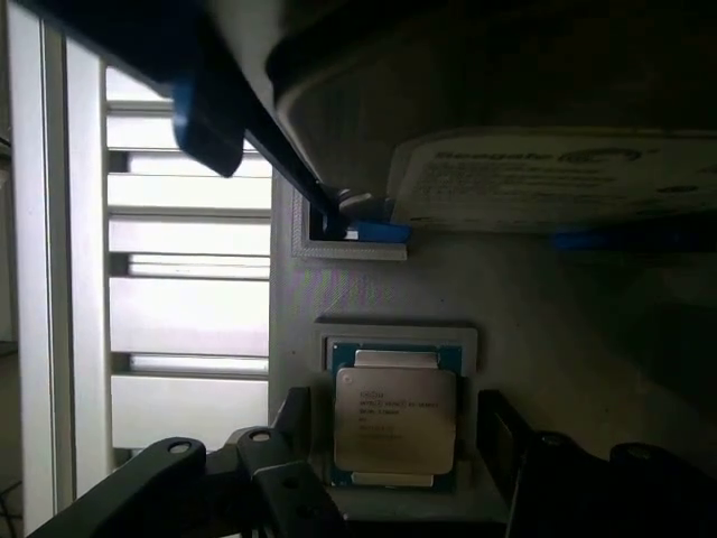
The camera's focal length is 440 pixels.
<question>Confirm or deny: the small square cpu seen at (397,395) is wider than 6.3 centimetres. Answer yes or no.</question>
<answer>no</answer>
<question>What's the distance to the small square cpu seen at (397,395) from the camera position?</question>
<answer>15.2 centimetres</answer>
